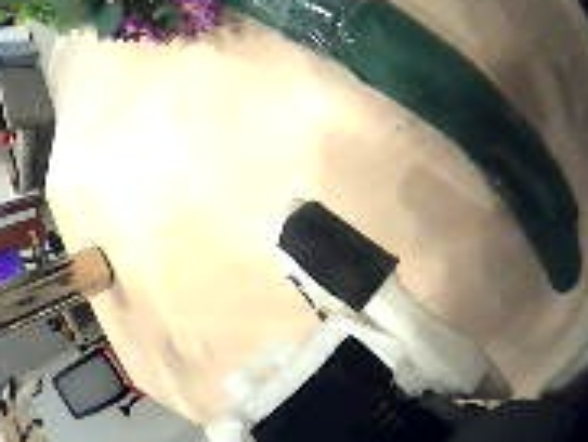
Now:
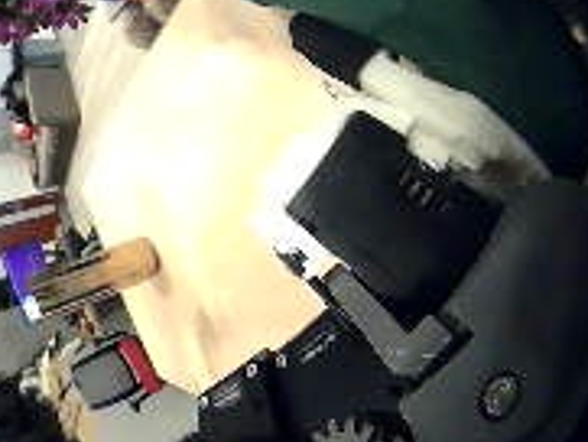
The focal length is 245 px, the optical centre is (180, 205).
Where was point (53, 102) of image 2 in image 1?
[28, 104]
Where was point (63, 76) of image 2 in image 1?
[37, 76]
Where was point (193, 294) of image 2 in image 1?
[153, 312]
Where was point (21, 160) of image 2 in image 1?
out of view
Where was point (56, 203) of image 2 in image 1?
[37, 206]
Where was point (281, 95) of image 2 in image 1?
[214, 73]
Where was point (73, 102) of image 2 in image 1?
[47, 103]
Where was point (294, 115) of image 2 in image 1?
[231, 96]
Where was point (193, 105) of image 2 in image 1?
[126, 97]
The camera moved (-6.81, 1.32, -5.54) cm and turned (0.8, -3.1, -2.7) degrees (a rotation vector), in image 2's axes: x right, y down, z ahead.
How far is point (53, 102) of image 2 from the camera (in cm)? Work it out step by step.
In image 1: (28, 104)
Lens distortion: too large to triangulate
Depth by eye ≈ 266.7 cm
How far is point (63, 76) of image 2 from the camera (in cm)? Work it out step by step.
In image 1: (37, 76)
Lens distortion: too large to triangulate
Depth by eye ≈ 287.3 cm
